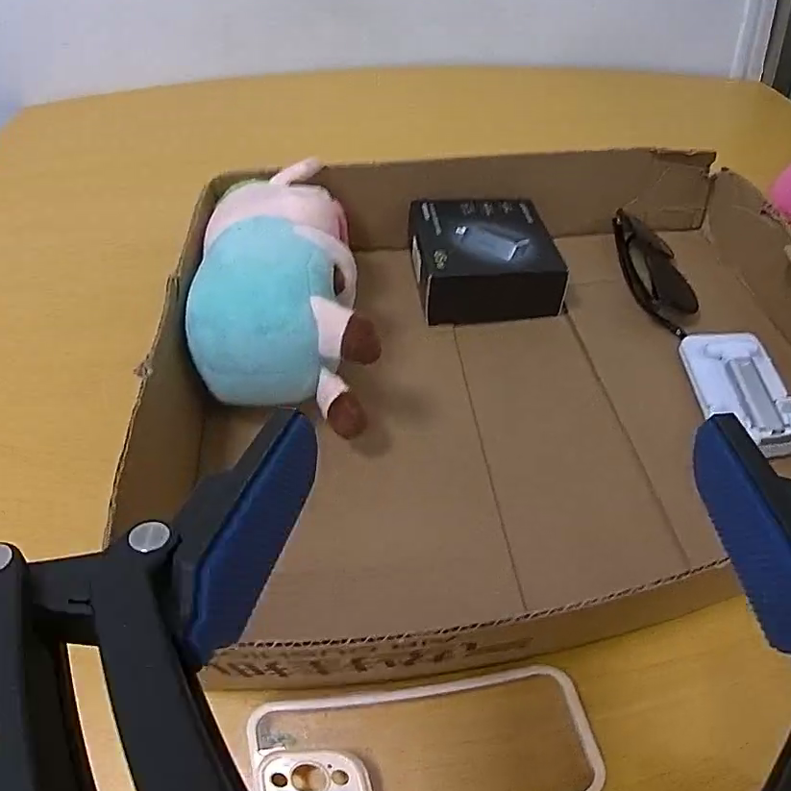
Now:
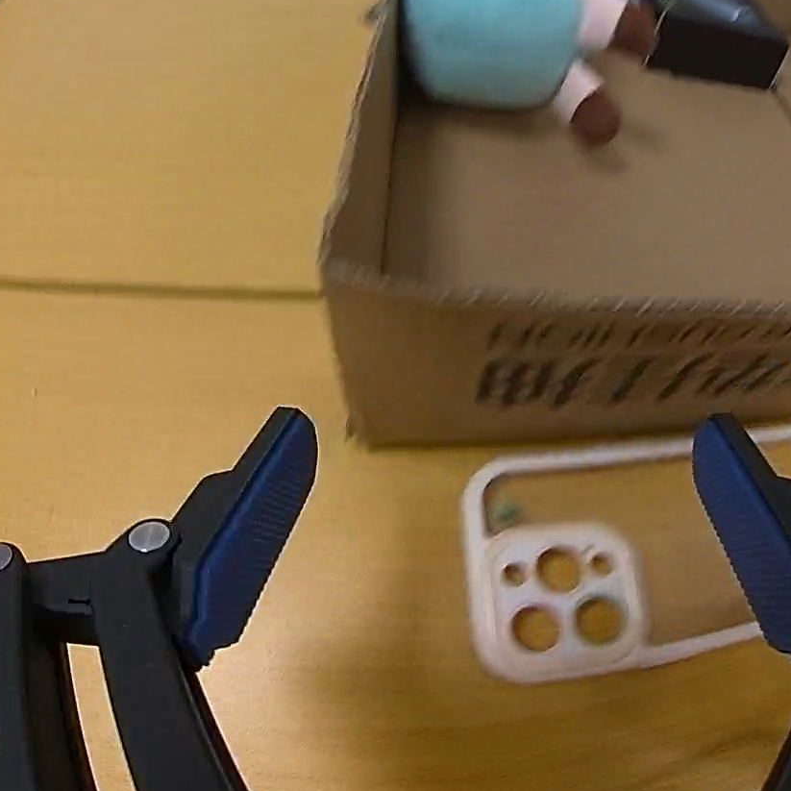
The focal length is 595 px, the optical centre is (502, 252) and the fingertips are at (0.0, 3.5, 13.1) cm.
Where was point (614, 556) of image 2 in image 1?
[351, 771]
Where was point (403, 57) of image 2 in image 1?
[192, 371]
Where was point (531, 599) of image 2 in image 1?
out of view
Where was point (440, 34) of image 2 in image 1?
[209, 359]
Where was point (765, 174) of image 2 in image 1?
[532, 420]
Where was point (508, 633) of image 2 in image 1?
out of view
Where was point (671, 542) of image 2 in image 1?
[402, 762]
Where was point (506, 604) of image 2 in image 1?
out of view
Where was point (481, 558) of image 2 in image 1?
[257, 767]
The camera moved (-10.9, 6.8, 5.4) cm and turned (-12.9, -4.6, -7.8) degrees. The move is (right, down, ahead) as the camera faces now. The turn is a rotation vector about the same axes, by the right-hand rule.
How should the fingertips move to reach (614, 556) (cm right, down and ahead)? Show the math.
Match in image 1: (351, 771)
Lens distortion: too large to triangulate
Depth ~ 16.4 cm
Right of the camera ~ 3.5 cm
Down from the camera ~ 9.4 cm
Offset = (right, down, depth) - fingertips = (3.5, 9.4, 16.4) - (0.0, 3.5, 13.1) = (3.5, 5.9, 3.3) cm
Between the fingers? no
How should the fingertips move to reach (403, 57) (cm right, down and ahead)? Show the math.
Match in image 1: (192, 371)
Lens distortion: too large to triangulate
Depth ~ 27.6 cm
Right of the camera ~ -4.9 cm
Down from the camera ~ -9.5 cm
Offset = (right, down, depth) - fingertips = (-4.9, -9.5, 27.6) - (0.0, 3.5, 13.1) = (-4.9, -13.0, 14.5) cm
Between the fingers? no
